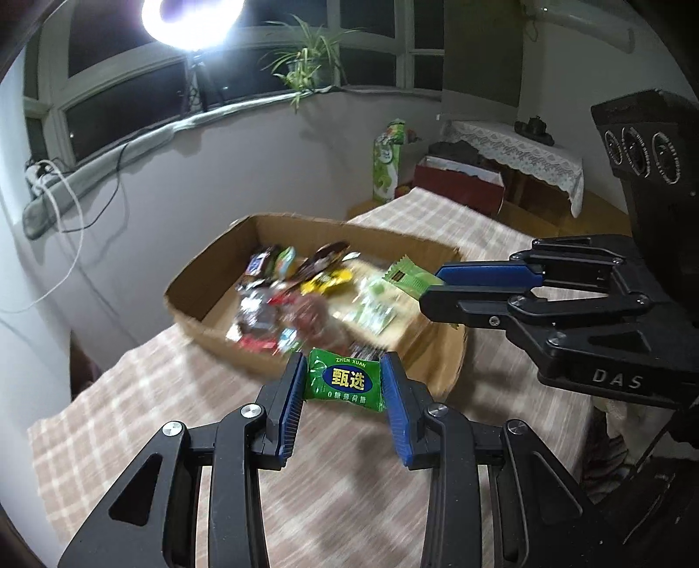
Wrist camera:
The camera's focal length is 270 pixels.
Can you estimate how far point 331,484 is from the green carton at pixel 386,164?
around 946 mm
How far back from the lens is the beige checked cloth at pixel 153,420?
around 182 mm
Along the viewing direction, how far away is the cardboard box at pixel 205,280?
around 266 mm
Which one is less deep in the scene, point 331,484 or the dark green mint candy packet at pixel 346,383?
the dark green mint candy packet at pixel 346,383
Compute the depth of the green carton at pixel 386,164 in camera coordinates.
around 879 mm
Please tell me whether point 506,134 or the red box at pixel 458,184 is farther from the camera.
point 506,134
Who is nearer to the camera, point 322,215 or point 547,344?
point 547,344
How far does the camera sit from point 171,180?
around 484 mm
